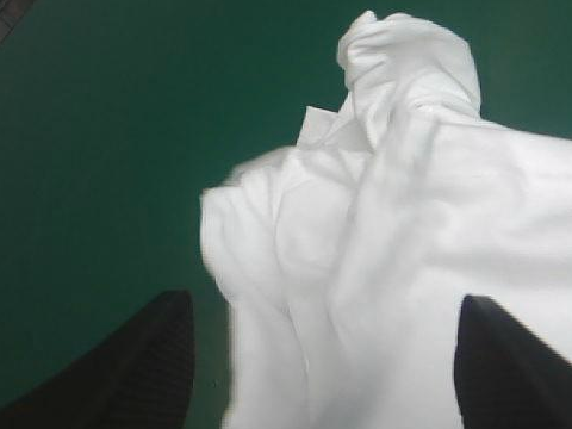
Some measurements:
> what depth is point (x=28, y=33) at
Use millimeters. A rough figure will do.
515
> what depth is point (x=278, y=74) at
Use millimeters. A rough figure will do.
351
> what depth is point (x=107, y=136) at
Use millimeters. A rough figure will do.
412
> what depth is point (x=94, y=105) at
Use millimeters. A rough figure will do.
435
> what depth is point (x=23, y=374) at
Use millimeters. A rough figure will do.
366
